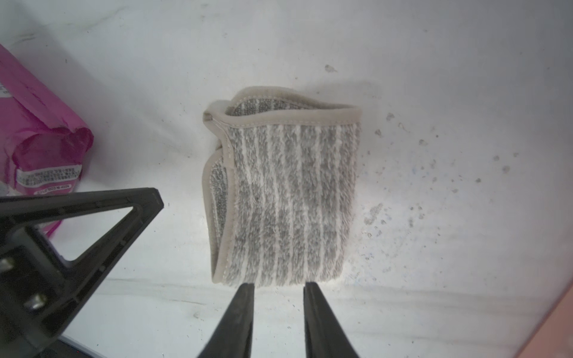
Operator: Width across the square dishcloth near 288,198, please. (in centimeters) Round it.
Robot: Approximately 13cm.
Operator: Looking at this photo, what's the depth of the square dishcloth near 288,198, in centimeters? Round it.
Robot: It's 16cm away.
